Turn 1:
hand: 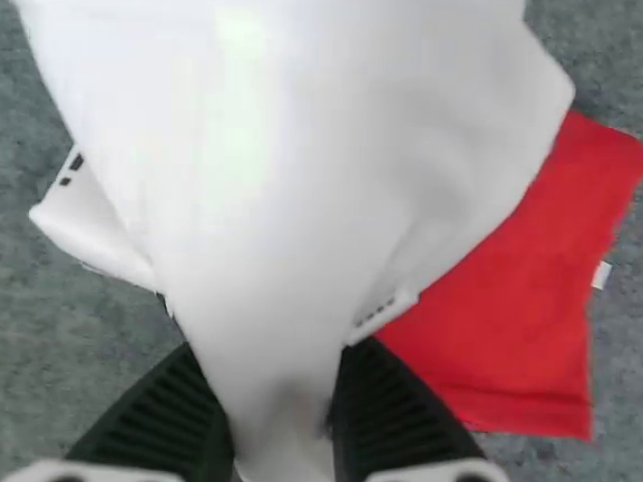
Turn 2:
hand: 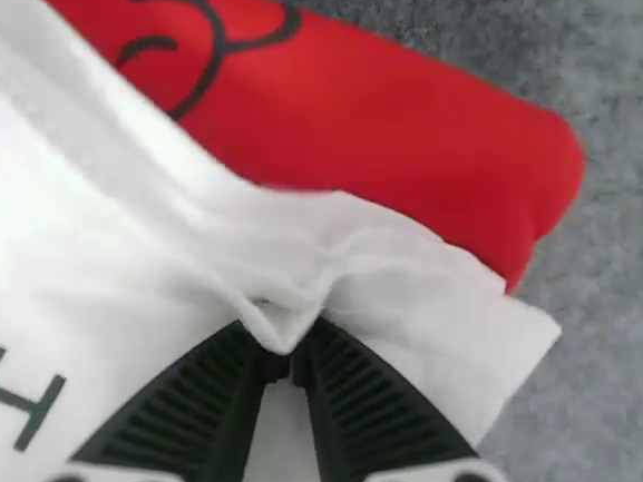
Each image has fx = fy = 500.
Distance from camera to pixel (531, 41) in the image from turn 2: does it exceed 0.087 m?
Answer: yes
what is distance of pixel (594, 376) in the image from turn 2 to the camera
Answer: around 0.208 m
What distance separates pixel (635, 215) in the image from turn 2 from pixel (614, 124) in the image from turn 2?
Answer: around 0.037 m
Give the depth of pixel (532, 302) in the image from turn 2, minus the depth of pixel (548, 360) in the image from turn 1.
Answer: -0.049 m
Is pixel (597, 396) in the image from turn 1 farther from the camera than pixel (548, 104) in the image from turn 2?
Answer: yes
